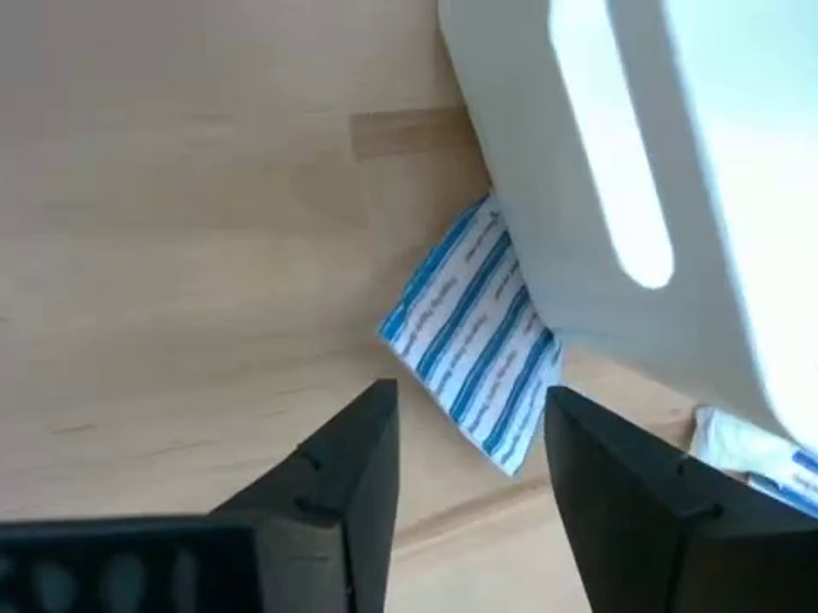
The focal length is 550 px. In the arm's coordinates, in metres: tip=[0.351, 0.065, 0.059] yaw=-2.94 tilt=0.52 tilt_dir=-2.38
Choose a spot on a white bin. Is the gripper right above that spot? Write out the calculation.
White bin: pixel (714, 257)
Spot straight below the gripper: (383, 365)
Offset right in the picture ≈ 0.026 m
Offset up in the picture ≈ 0.029 m
Picture right, in the arm's axes = (cos(yaw), sin(yaw)) = (cos(-2.94), sin(-2.94)) = (-0.980, -0.200)
Picture up, in the arm's axes = (-sin(yaw), cos(yaw)) = (0.200, -0.980)
Move = offset right × picture right + offset up × picture up = 0.026 × (-0.980, -0.200) + 0.029 × (0.200, -0.980) = (-0.020, -0.034) m
Goal = tip + move = (0.351, 0.065) + (-0.020, -0.034) = (0.331, 0.031) m
Length of the move = √((-0.020)² + (-0.034)²) = 0.039 m
Lined up (within 0.02 m)? 0.039 ≥ 0.02, so no
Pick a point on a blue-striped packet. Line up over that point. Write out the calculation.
Blue-striped packet: pixel (464, 331)
Spot straight below the gripper: (383, 365)
Offset right in the picture ≈ 0.023 m
Offset up in the picture ≈ 0.009 m
Picture right, in the arm's axes = (cos(yaw), sin(yaw)) = (cos(-2.94), sin(-2.94)) = (-0.980, -0.200)
Picture up, in the arm's axes = (-sin(yaw), cos(yaw)) = (0.200, -0.980)
Move = offset right × picture right + offset up × picture up = 0.023 × (-0.980, -0.200) + 0.009 × (0.200, -0.980) = (-0.021, -0.013) m
Goal = tip + move = (0.351, 0.065) + (-0.021, -0.013) = (0.330, 0.052) m
Length of the move = √((-0.021)² + (-0.013)²) = 0.025 m
Lined up already (within 0.02 m)? 0.025 ≥ 0.02, so no
